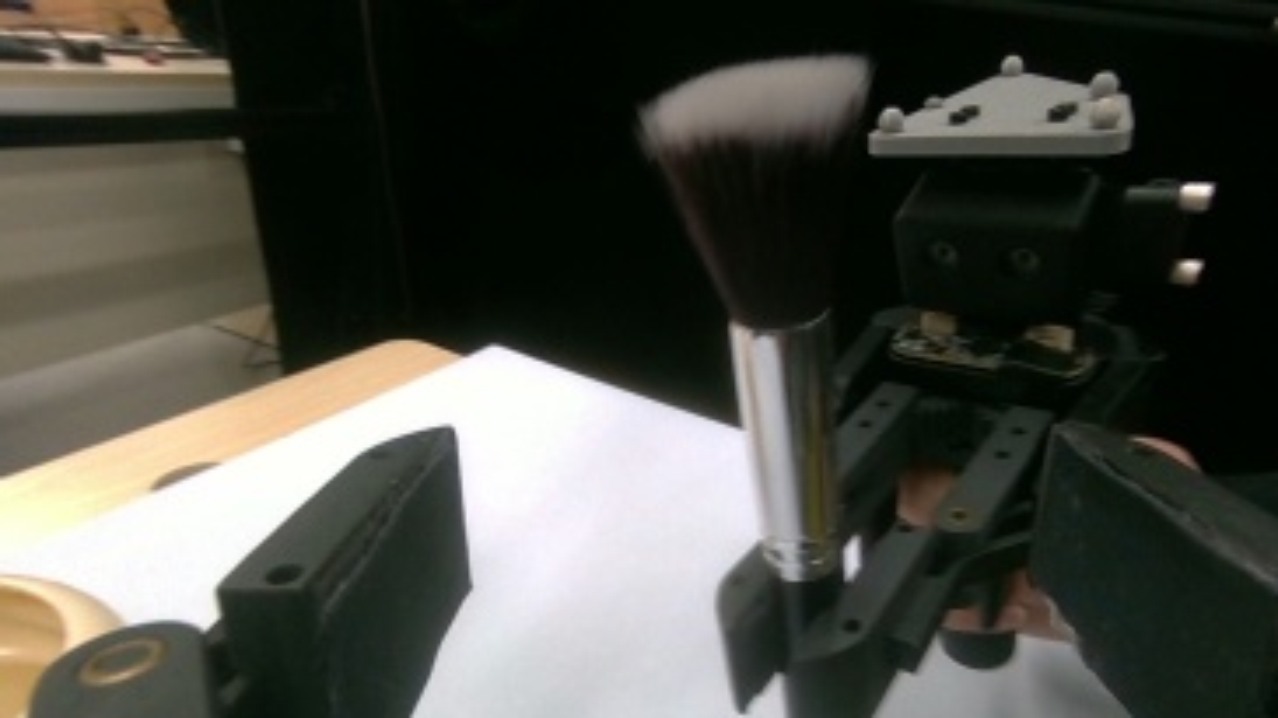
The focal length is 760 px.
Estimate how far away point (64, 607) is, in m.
0.201
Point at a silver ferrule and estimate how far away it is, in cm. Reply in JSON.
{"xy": [782, 359], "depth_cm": 10.5}
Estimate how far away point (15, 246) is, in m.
1.244
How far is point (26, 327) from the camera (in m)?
1.293
